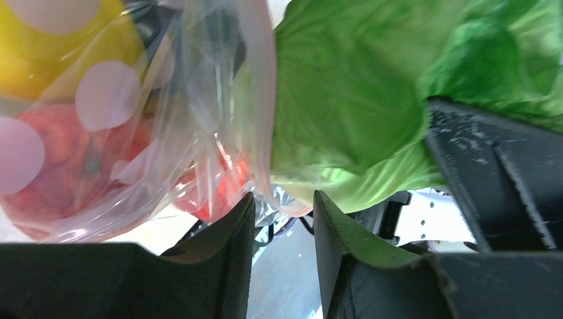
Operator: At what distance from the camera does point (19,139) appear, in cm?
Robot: 11.0 cm.
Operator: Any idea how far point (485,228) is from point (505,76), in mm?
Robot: 69 mm.
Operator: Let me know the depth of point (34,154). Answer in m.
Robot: 0.112 m.
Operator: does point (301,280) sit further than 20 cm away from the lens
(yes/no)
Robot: Yes.
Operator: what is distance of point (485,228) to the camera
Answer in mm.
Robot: 130 mm.
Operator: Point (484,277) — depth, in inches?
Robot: 1.3 in.
